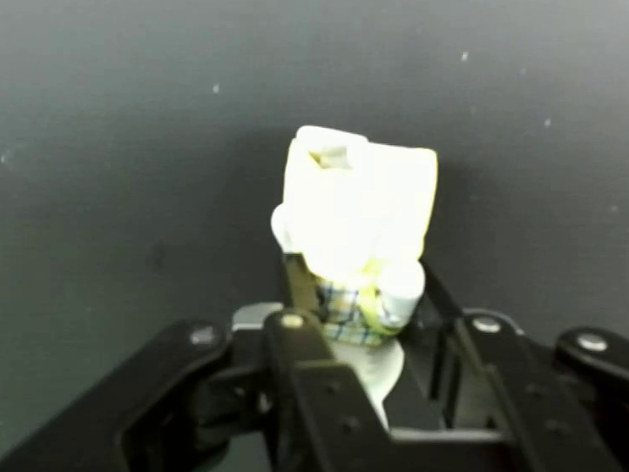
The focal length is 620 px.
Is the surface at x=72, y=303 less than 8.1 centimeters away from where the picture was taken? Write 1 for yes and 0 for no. 0
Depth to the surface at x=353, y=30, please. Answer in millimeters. Around 164 millimeters.
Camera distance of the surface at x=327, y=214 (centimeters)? About 15 centimeters.
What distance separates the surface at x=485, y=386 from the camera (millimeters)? The surface at x=485, y=386 sits about 110 millimeters away.
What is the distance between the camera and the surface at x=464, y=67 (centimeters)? About 17 centimeters from the camera.
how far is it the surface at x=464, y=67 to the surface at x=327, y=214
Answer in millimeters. Somewhere around 56 millimeters.
